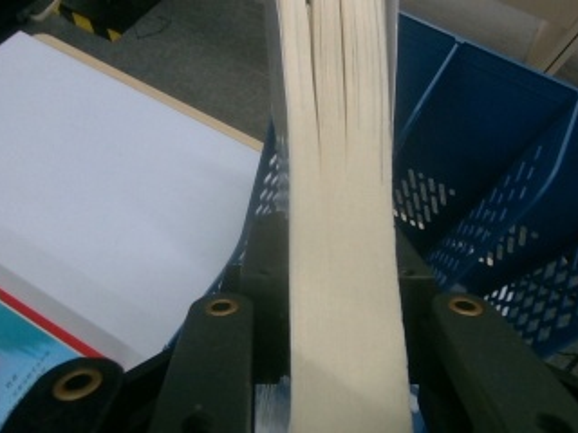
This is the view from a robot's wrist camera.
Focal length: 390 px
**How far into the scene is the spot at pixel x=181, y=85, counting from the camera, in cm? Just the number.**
141.6

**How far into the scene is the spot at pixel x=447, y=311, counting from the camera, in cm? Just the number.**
7.0

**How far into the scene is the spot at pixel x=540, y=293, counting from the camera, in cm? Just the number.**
33.3

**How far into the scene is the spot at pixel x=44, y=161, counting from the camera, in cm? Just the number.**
50.0

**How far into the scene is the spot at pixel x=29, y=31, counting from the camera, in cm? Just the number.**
146.6

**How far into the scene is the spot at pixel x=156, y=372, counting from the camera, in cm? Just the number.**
6.5

